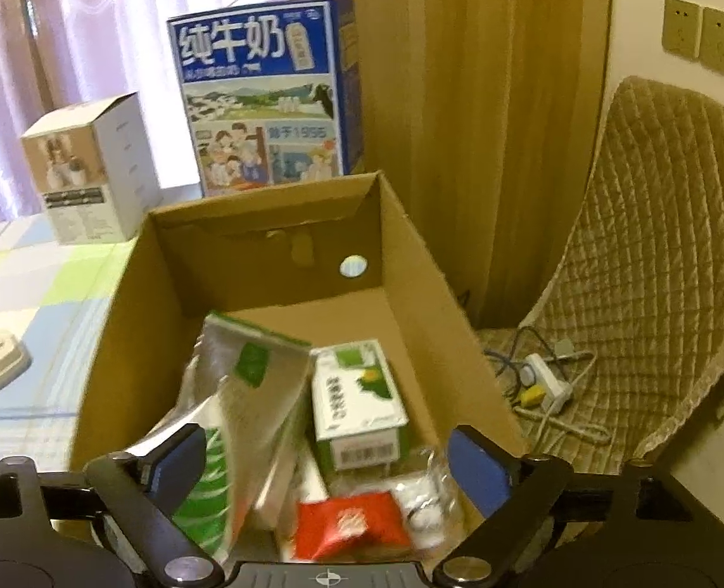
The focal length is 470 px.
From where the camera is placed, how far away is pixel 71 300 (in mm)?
500

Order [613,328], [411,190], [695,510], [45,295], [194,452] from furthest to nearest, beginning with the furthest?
1. [411,190]
2. [613,328]
3. [45,295]
4. [194,452]
5. [695,510]

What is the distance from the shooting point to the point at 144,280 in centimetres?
35.1

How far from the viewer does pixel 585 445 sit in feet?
2.24

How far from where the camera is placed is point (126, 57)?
1.24 meters

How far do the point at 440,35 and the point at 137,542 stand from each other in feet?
2.44

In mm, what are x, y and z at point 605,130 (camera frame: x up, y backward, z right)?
(267, -669, 397)

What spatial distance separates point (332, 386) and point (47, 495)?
26.4cm

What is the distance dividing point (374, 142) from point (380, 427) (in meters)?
0.56

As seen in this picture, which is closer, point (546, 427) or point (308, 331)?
point (308, 331)

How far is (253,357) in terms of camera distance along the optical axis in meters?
0.31

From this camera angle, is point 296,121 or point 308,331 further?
point 296,121

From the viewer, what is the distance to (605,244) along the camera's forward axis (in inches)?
28.06

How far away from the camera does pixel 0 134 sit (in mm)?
1211

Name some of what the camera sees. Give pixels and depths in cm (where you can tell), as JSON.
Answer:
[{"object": "power strip", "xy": [545, 381], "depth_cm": 74.5}, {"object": "green-white carton", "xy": [358, 400], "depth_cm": 31.2}, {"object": "silver-green foil bag", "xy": [253, 388]}, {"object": "red packet", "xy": [351, 524], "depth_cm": 24.1}, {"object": "white plug adapter", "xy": [0, 365], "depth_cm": 38.6}, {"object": "open cardboard box", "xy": [412, 255], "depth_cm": 34.4}]

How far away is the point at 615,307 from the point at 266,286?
55.8 cm

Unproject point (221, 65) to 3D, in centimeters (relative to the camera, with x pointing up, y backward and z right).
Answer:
(28.6, -52.5, -16.8)

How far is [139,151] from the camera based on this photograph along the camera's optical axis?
1.983 ft
